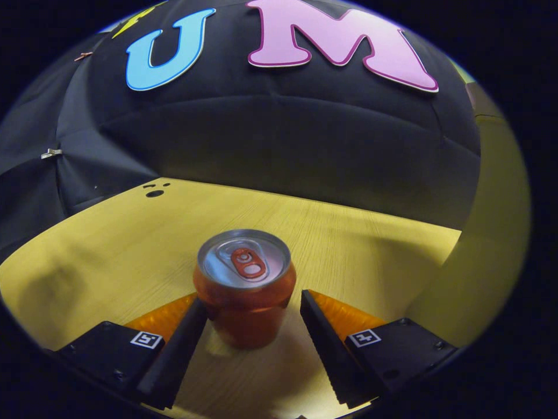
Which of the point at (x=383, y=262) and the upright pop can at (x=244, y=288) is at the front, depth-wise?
The upright pop can at (x=244, y=288).
